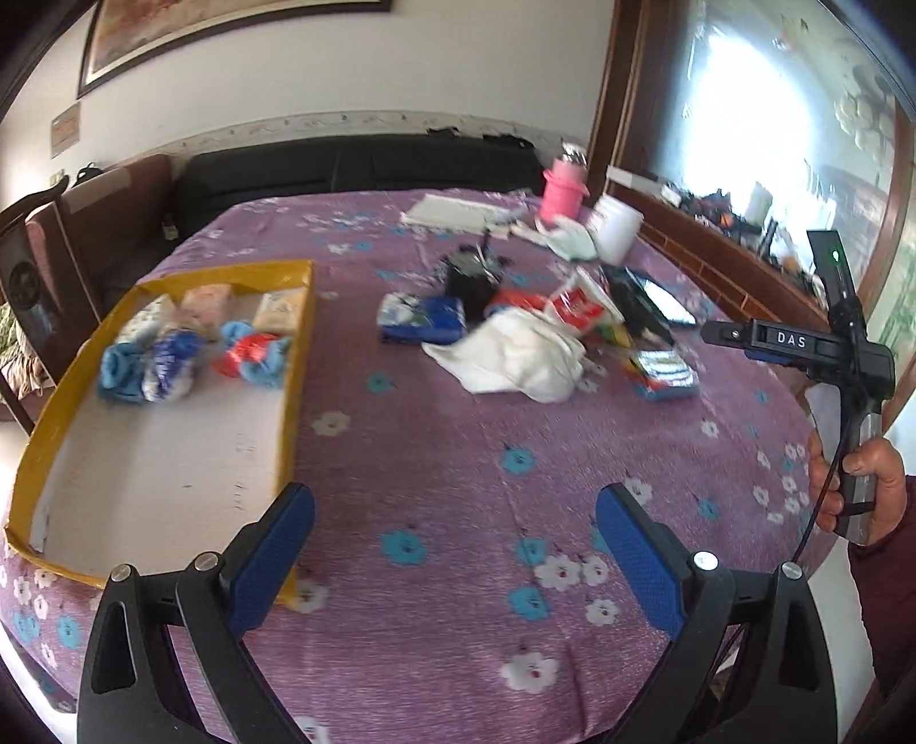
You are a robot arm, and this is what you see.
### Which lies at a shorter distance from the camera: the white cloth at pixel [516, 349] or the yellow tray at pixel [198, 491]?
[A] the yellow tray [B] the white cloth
A

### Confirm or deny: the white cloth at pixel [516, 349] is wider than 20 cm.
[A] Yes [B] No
B

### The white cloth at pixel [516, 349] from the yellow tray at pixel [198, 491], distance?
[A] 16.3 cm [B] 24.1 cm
B

